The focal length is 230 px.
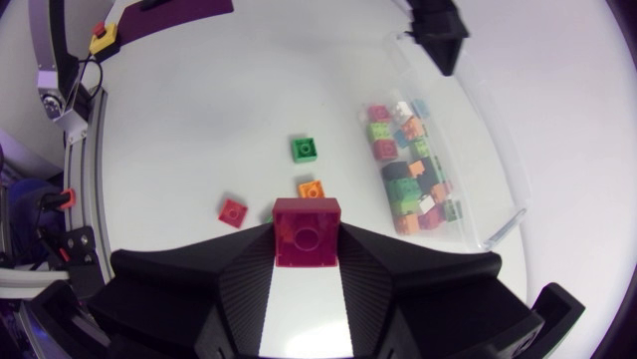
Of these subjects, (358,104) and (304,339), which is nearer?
(304,339)

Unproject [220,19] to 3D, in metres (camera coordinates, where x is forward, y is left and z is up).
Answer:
(0.424, 0.212, 0.353)

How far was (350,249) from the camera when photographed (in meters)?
0.082

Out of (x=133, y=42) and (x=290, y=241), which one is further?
(x=133, y=42)

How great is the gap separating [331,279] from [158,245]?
257mm

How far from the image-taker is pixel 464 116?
0.315 meters

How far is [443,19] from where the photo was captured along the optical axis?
0.116 m

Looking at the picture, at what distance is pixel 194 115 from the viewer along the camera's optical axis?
336 mm

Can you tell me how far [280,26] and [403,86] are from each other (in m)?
0.352

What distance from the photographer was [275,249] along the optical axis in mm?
105

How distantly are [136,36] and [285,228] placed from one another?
24.05 inches

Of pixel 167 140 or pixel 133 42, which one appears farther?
pixel 133 42

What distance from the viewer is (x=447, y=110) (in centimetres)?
34.7

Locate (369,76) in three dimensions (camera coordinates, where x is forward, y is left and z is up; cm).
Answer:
(44.1, -12.7, 19.4)

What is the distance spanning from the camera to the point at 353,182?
353 millimetres

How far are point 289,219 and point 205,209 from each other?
23.7 cm

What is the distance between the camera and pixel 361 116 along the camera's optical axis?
383mm

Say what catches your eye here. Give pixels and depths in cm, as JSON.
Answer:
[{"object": "dark red brick", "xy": [306, 231], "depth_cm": 10.6}]
